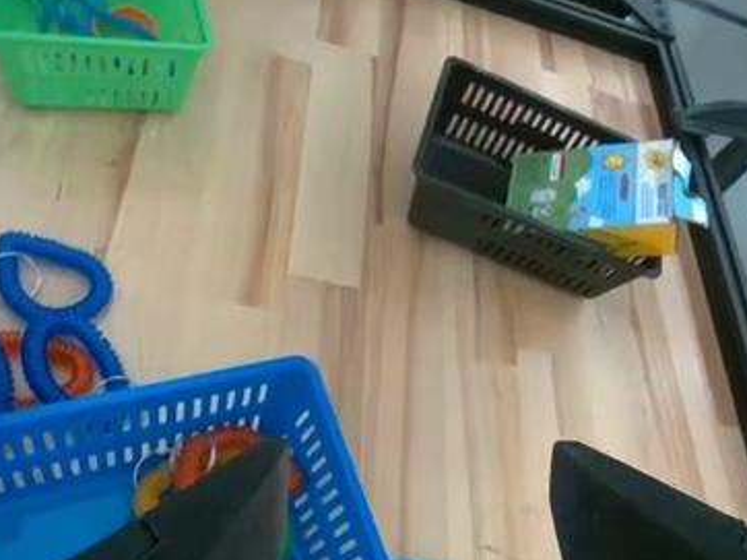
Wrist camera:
Input: Looking at this picture, how long is the yellow-green crayon box at (607, 193)?
A. 10.4 cm B. 15.2 cm
Output: A. 10.4 cm
